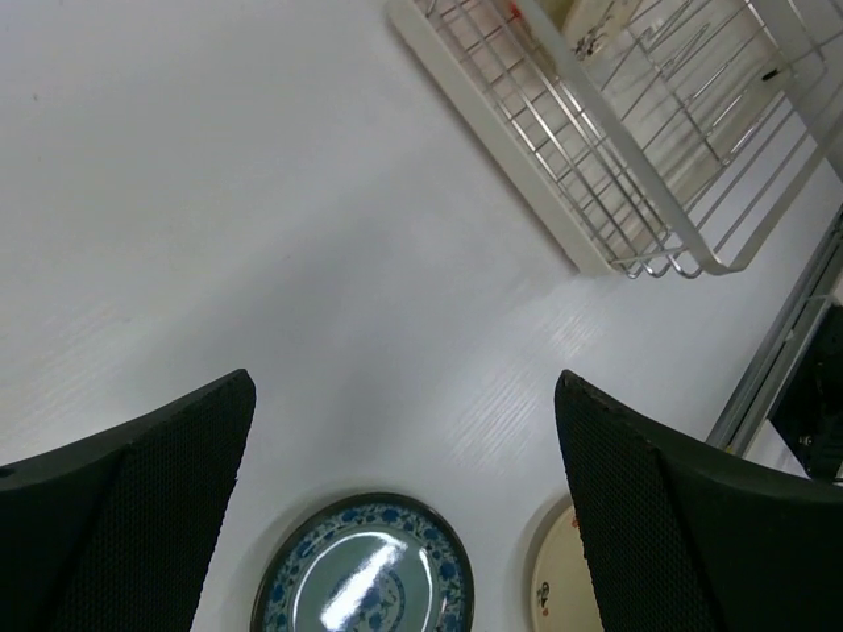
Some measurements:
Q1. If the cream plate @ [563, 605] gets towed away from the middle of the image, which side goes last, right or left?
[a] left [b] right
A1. a

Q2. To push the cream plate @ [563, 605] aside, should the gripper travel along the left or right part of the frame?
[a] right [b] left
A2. a

